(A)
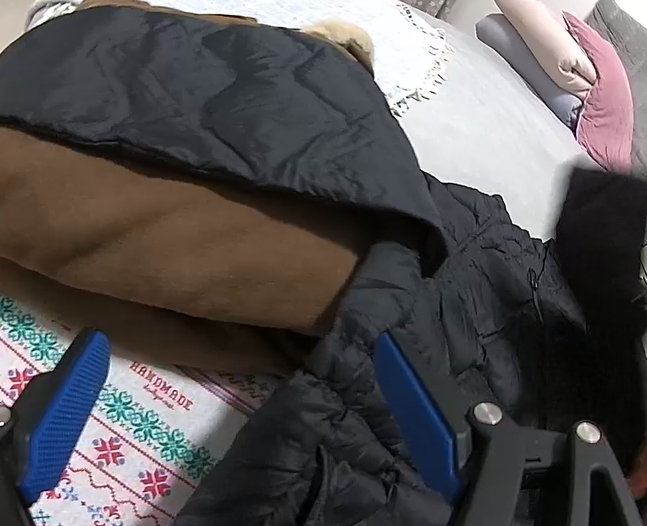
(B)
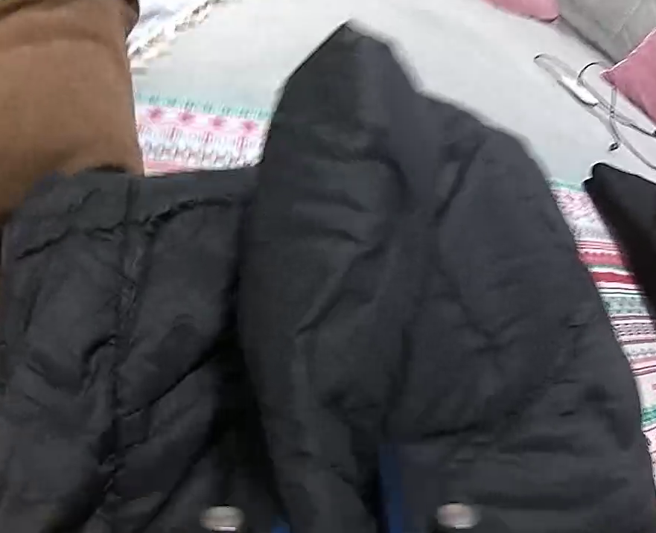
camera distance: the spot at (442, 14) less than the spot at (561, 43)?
Yes.
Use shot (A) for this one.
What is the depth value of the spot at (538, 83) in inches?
Looks like 53.4 inches.
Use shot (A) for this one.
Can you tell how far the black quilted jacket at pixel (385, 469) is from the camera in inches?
It's roughly 7.4 inches from the lens.
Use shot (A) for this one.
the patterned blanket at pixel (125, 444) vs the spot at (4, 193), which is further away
The patterned blanket at pixel (125, 444) is farther.
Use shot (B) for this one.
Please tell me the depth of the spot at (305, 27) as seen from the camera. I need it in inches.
Maybe 23.5 inches.
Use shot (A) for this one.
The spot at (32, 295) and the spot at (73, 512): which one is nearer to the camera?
The spot at (73, 512) is nearer.
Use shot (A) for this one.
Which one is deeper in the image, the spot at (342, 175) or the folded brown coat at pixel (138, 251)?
I think the spot at (342, 175).
